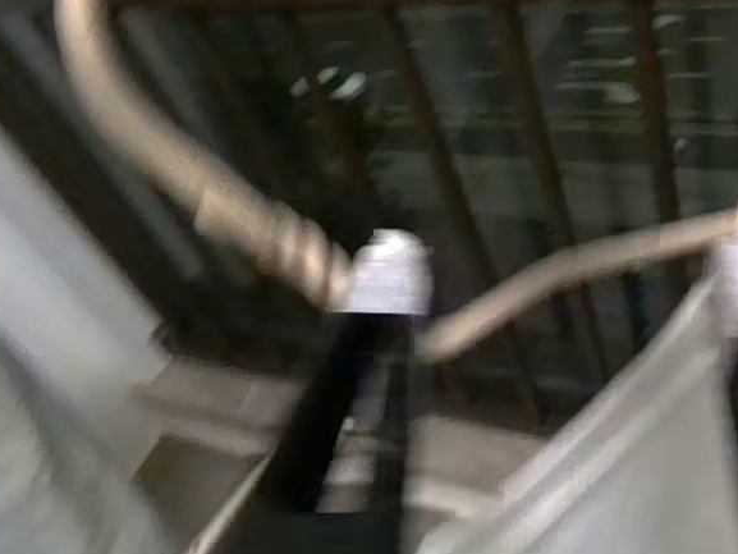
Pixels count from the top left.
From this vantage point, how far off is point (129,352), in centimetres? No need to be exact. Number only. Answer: 165
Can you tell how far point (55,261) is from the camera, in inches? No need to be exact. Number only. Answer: 59
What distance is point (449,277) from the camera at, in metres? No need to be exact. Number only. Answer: 1.10
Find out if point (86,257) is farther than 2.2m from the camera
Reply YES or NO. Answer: NO
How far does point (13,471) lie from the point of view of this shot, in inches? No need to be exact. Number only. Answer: 38
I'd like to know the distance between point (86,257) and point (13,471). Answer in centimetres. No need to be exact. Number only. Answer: 64
